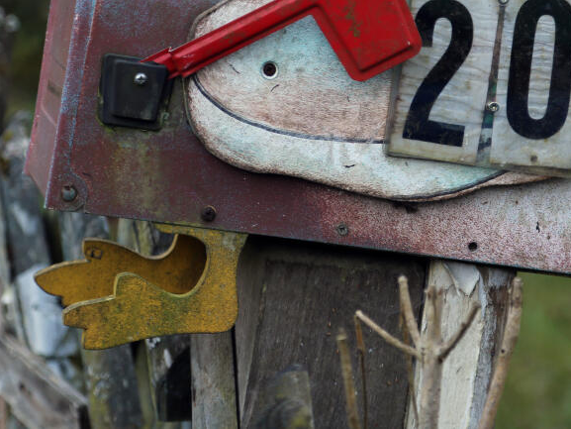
Tell me the actual length of the rusty yellow metal piece.
Options: 13.0 centimetres | 7.0 centimetres | 23.9 centimetres | 3.8 centimetres
=> 13.0 centimetres
